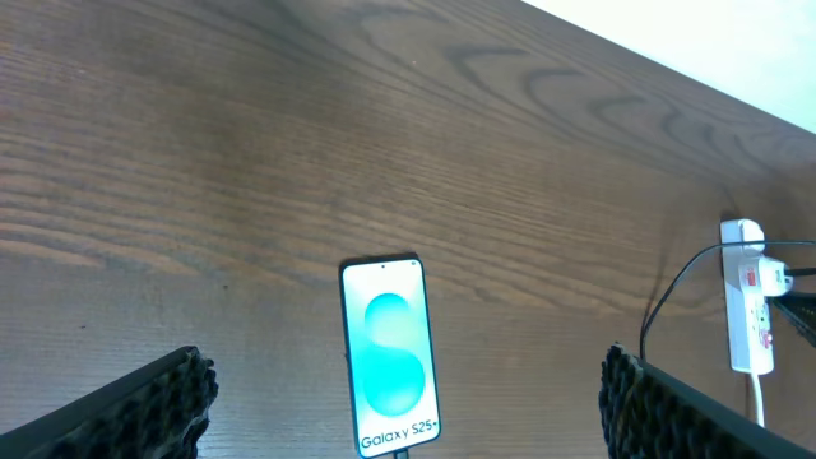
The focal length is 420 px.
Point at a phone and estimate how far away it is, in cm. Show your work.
Position in the image: (386, 319)
Edge pixels: (348, 359), (432, 350)
Apparent size = sqrt((432 - 348)^2 + (359 - 350)^2) = 84 px
Actual size ≈ 7.4 cm
Distance = focal length * actual size / apparent size = 420 * 7.4 / 84 = 37.0 cm
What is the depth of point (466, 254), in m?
0.401
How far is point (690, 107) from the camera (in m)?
0.593
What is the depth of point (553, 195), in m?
0.459
